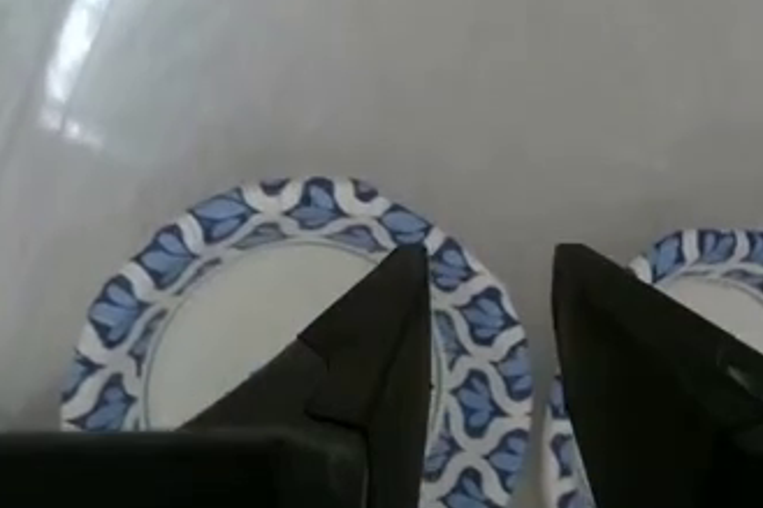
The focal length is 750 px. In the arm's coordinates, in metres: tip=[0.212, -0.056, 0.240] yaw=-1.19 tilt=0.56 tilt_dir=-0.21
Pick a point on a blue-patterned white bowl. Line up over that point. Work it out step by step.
Blue-patterned white bowl: pixel (325, 212)
Spot straight below the gripper: (278, 251)
Error right in the image ≈ 0.015 m
Error up in the image ≈ 0.016 m
Image right, in the arm's axes = (cos(yaw), sin(yaw)) = (cos(-1.19), sin(-1.19)) = (0.372, -0.928)
Image up, in the arm's axes = (-sin(yaw), cos(yaw)) = (0.928, 0.372)
Move = error right × image right + error up × image up = 0.015 × (0.372, -0.928) + 0.016 × (0.928, 0.372) = (0.020, -0.008) m
Goal = tip + move = (0.212, -0.056) + (0.020, -0.008) = (0.232, -0.064) m
Length of the move = √(0.020² + (-0.008)²) = 0.022 m
Lined up already (within 0.02 m)? 0.022 ≥ 0.02, so no
